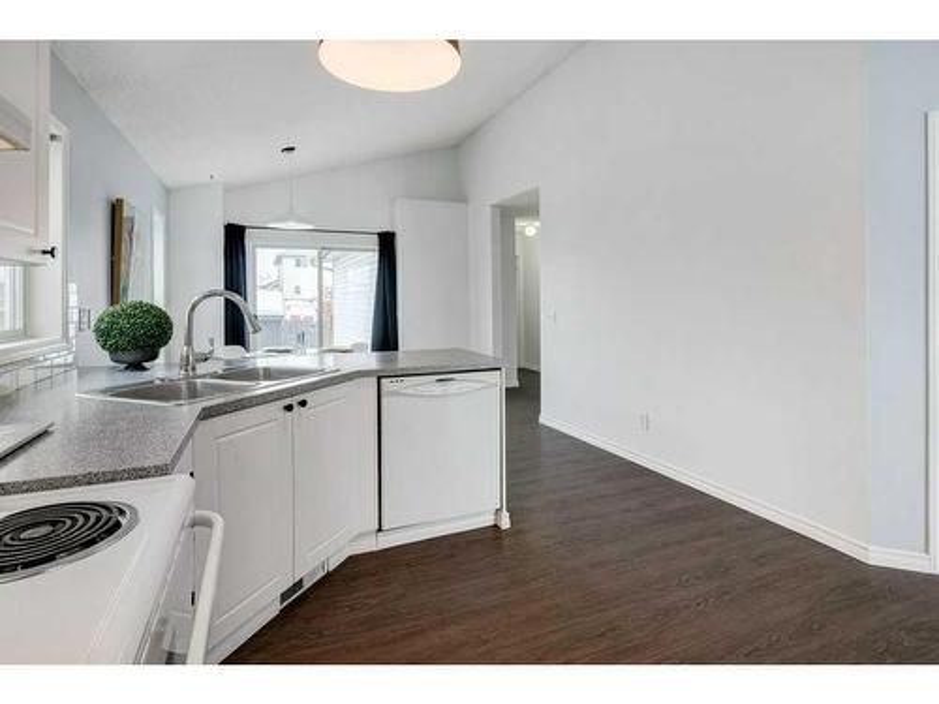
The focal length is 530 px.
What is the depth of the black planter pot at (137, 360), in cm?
228.7
